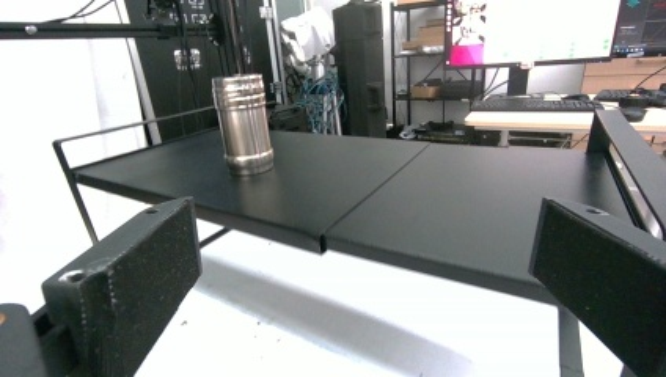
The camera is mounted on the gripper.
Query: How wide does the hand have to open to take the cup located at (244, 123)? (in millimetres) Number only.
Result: 38
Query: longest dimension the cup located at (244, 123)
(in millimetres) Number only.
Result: 78
